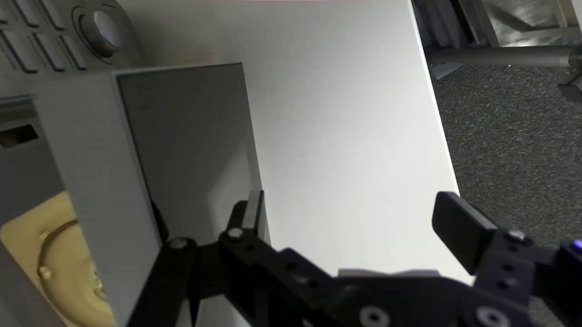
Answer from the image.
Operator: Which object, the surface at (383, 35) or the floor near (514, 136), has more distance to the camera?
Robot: The floor near (514, 136)
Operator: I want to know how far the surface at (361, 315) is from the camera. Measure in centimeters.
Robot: 7.0 centimeters
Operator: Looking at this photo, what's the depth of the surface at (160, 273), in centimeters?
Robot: 9.4 centimeters
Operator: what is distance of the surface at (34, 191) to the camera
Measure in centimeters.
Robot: 18.3 centimeters
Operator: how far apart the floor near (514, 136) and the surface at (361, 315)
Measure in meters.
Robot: 1.571 meters
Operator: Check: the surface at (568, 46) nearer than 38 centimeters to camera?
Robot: No
